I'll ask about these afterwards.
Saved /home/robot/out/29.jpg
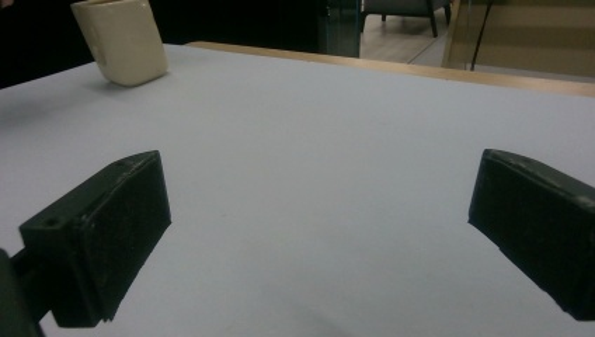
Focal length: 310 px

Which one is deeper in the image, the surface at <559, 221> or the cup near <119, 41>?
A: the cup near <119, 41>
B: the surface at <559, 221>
A

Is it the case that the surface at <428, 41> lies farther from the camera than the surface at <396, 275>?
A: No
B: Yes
B

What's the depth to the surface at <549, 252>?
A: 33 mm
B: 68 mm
B

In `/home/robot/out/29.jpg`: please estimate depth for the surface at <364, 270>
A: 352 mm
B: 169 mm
B

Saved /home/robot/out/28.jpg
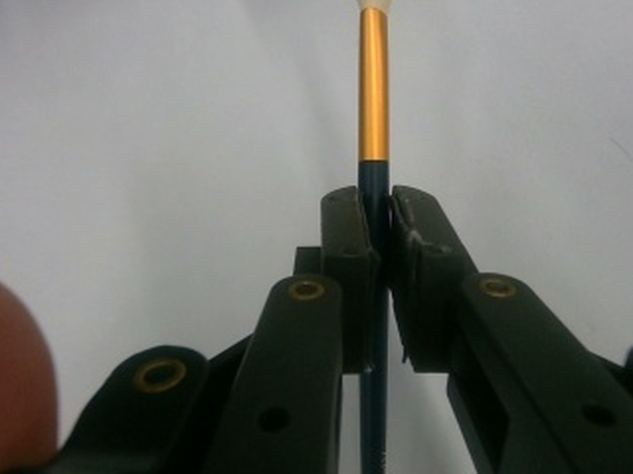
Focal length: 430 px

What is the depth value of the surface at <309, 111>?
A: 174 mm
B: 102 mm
A

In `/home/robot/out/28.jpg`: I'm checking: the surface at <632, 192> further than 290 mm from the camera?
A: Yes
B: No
B

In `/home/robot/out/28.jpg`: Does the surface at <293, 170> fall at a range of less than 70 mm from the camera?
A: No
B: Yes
A

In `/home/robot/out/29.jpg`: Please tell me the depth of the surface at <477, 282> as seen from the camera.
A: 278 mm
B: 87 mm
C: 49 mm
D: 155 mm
D

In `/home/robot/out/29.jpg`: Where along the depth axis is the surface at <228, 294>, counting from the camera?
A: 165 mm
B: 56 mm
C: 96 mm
A

